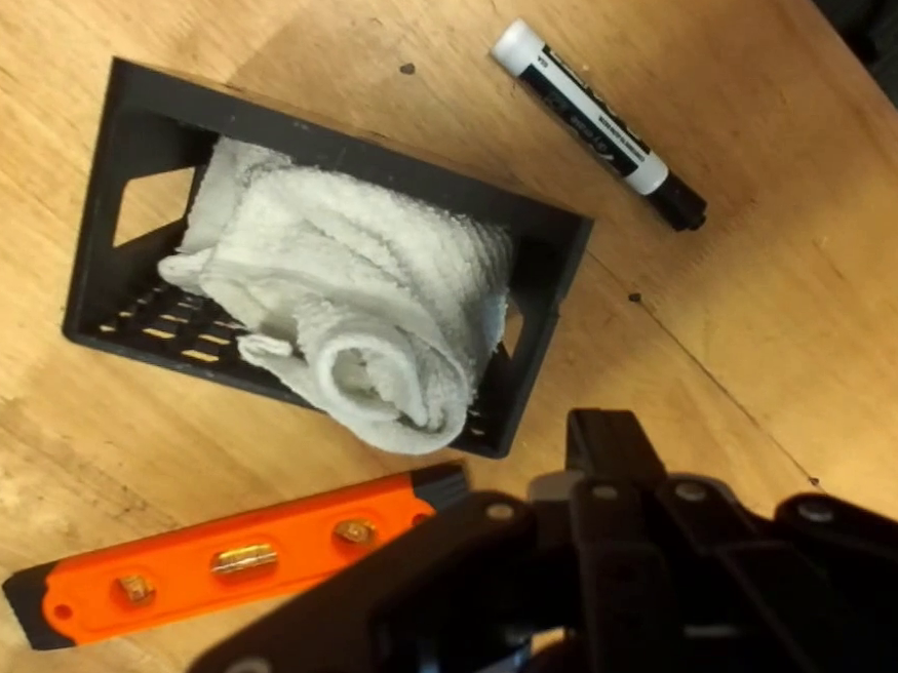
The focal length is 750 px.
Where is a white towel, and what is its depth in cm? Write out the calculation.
Pixel: (362, 261)
Edges: (292, 390), (379, 185)
Size in the image = √((379 − 292)² + (390 − 185)²) = 223 px
Actual size ≈ 6.2 cm
Distance from the camera = focal length × actual size ÷ size in the image = 750 × 6.2 ÷ 223 = 20.9 cm
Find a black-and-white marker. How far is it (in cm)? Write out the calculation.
Pixel: (588, 122)
Edges: (502, 34), (702, 223)
Size in the image = √((702 − 502)² + (223 − 34)²) = 275 px
Actual size ≈ 11.8 cm
Distance from the camera = focal length × actual size ÷ size in the image = 750 × 11.8 ÷ 275 = 32.2 cm
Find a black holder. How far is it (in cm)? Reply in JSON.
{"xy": [383, 168], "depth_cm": 20.3}
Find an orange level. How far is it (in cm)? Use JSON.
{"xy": [219, 562], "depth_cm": 36.8}
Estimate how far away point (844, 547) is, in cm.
11.2
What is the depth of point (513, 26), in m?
0.30
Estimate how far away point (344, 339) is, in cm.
18.7
